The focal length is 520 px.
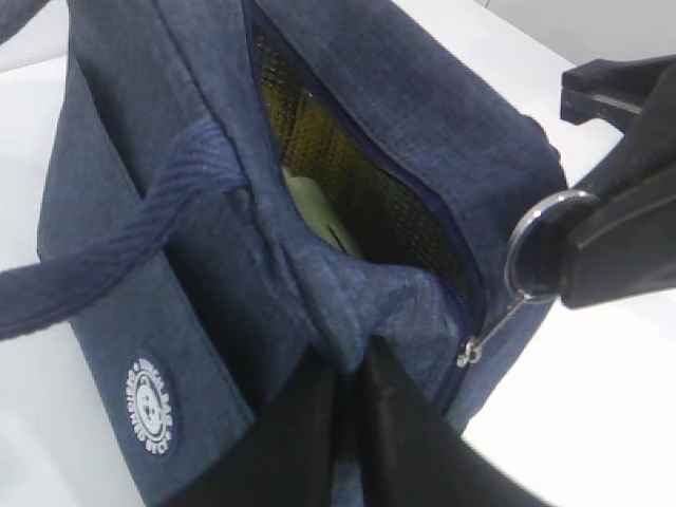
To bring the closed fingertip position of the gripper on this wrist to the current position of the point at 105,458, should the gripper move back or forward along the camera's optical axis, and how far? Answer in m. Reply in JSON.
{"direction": "forward", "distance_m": 0.122}

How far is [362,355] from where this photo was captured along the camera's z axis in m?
0.103

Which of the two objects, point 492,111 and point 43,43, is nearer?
point 492,111

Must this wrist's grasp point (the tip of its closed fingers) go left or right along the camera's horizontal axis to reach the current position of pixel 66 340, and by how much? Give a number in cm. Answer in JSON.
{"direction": "left", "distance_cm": 14.2}

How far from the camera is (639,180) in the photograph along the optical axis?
0.412 ft

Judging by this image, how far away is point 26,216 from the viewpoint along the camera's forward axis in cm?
30.5

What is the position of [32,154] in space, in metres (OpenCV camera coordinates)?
(-0.194, -0.052, 0.331)

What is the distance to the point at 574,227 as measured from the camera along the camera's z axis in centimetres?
12.5

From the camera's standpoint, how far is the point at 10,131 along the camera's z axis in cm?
33.8

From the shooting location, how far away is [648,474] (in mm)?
324

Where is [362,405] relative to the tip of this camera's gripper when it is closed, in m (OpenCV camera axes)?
(0.002, -0.002, -0.030)

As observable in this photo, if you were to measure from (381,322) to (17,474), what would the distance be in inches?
8.26

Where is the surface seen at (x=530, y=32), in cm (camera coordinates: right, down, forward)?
(27.3, -29.1, 74.5)

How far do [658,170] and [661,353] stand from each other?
0.331m

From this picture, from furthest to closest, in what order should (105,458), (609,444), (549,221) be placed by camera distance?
(609,444) → (105,458) → (549,221)

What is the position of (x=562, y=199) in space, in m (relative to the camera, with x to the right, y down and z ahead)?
(0.054, -0.009, 0.125)

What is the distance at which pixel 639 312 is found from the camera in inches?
16.25

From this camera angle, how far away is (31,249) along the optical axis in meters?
0.293

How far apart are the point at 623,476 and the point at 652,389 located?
79 mm

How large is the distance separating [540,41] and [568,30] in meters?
0.040

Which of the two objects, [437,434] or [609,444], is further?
[609,444]

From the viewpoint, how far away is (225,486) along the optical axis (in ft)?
0.212

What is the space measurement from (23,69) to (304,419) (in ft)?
1.289

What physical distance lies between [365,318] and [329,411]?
0.023 meters

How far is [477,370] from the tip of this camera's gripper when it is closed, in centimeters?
3.6

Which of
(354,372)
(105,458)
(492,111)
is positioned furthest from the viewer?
(105,458)

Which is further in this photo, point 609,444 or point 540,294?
point 609,444
